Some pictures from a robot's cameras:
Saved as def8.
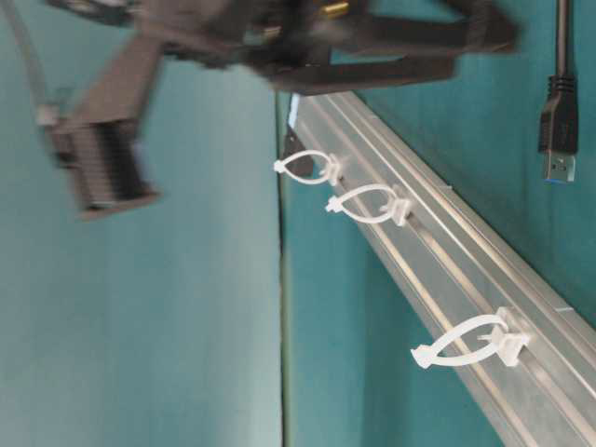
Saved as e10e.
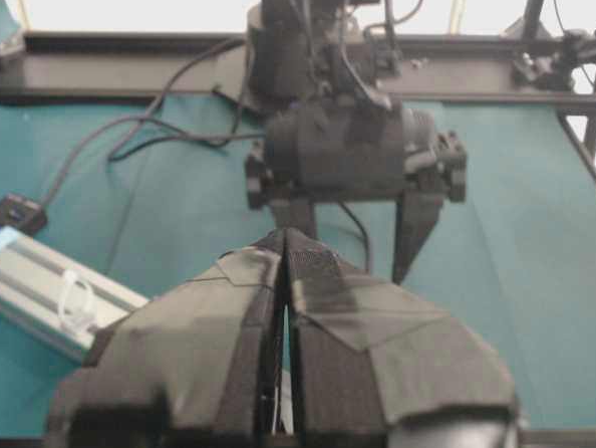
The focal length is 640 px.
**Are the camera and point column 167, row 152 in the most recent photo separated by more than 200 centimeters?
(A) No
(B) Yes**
A

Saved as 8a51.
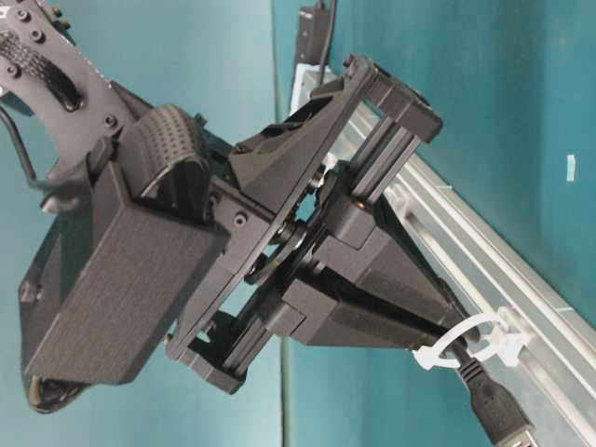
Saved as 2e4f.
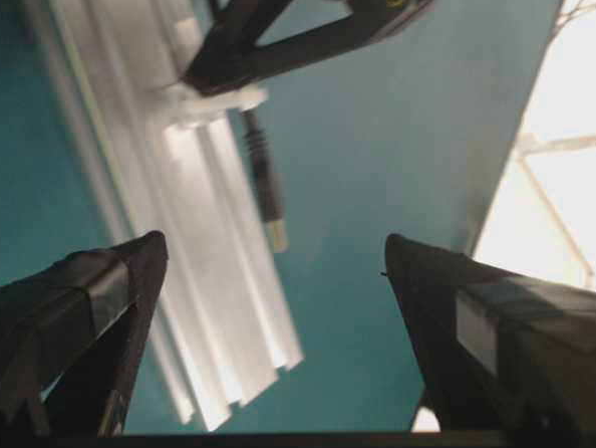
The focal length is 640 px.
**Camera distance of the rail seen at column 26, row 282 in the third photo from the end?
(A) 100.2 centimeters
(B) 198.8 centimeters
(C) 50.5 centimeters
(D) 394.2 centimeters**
C

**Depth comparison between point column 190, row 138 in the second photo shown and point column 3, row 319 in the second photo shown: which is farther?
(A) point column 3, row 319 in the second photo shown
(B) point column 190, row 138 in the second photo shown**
B

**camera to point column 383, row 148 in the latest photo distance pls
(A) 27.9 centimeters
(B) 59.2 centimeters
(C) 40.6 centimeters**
C

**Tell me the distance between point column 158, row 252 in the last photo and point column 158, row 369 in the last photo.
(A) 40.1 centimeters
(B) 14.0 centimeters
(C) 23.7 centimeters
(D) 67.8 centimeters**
B

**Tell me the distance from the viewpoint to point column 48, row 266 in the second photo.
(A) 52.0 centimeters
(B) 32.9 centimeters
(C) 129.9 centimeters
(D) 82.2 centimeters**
A

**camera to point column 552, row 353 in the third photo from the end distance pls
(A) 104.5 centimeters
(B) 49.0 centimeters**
B

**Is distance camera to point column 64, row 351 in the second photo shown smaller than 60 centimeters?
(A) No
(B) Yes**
B

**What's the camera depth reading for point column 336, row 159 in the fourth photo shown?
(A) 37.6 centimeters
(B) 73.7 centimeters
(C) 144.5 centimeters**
A

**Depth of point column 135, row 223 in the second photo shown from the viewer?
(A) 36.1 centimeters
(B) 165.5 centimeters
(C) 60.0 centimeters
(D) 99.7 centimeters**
C

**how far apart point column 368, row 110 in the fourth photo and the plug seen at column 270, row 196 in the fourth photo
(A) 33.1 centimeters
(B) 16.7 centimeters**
B

